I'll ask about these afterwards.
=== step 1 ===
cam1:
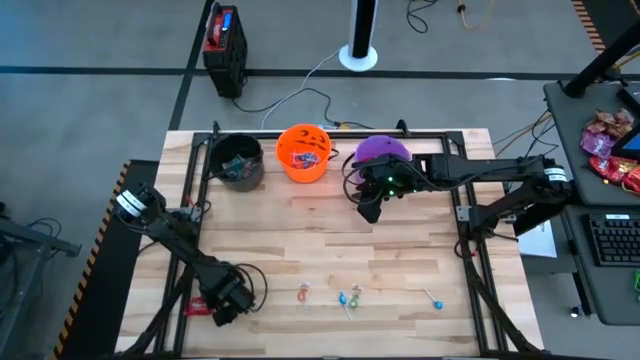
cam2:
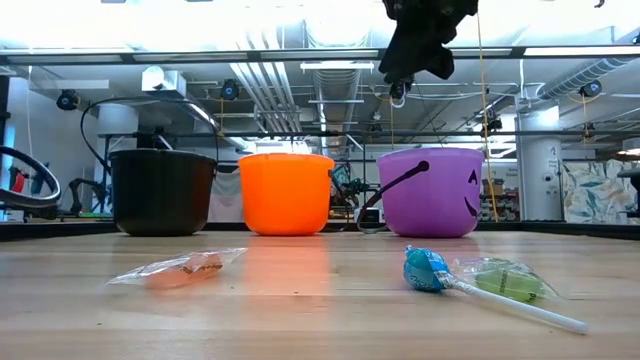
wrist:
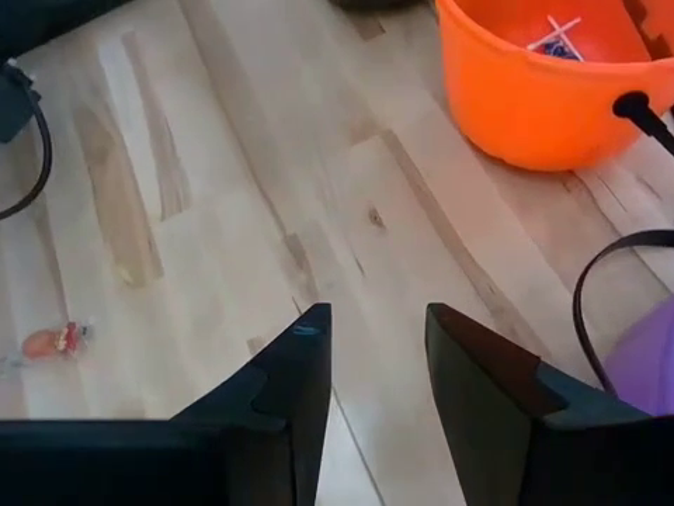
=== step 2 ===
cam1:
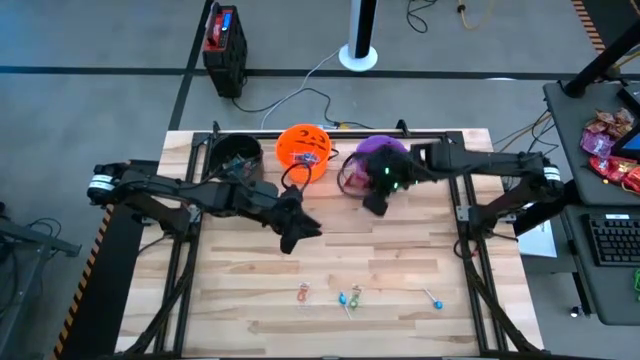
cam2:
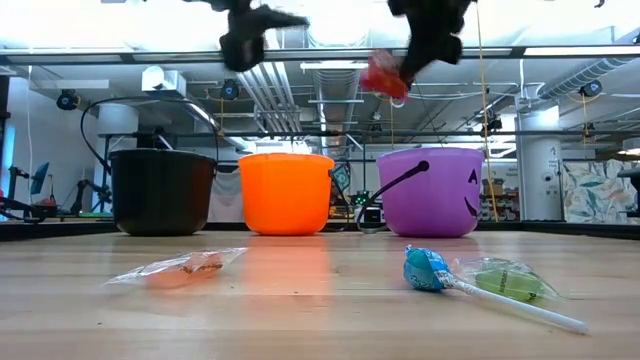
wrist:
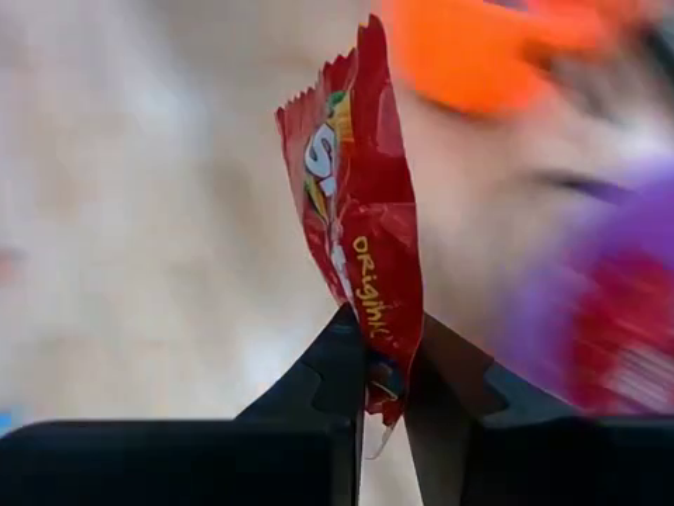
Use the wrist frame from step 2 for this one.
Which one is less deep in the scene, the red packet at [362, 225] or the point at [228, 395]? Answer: the red packet at [362, 225]
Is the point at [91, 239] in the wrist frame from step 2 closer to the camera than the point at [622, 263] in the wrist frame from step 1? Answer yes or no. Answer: no
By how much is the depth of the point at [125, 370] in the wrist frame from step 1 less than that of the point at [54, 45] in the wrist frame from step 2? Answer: 0.055m
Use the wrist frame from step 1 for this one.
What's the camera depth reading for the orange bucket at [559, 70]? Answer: about 0.219m
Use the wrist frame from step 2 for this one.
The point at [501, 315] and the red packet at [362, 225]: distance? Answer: about 0.272m
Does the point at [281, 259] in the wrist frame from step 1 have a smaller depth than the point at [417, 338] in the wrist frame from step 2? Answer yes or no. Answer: no
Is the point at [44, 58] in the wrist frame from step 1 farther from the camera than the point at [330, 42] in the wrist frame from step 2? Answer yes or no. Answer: yes
